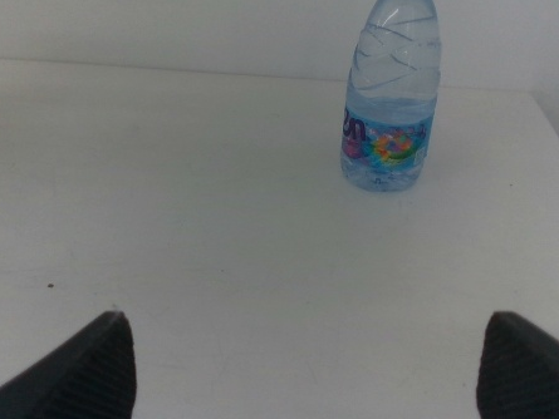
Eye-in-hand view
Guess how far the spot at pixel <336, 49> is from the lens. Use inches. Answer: The spot at pixel <336, 49> sits about 23.6 inches away.
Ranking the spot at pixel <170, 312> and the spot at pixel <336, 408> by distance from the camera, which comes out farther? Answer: I'd go with the spot at pixel <170, 312>.
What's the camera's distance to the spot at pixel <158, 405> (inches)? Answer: Roughly 11.2 inches from the viewpoint.
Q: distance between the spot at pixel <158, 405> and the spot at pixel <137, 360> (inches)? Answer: It comes to 1.2 inches.
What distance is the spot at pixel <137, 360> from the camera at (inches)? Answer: That's 12.1 inches.
